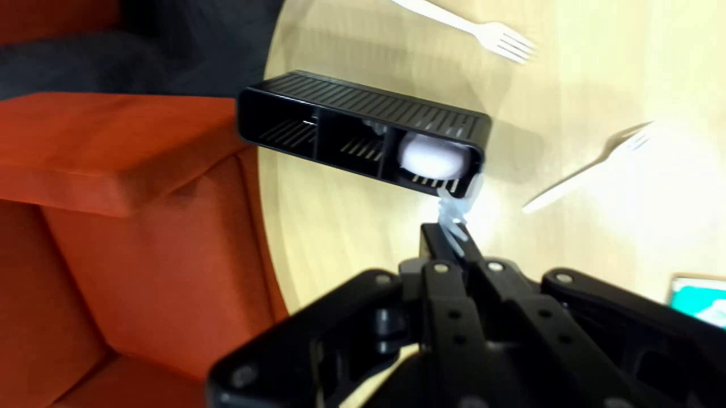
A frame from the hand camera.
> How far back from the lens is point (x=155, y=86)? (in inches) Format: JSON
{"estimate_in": 52.2}
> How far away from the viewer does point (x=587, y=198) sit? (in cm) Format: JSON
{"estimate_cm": 46.1}
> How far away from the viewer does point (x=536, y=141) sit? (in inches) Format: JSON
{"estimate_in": 17.7}
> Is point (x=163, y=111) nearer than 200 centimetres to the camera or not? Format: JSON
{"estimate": true}
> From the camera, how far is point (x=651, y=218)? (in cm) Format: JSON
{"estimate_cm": 44.8}
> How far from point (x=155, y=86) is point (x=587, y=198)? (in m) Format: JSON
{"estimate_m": 1.313}
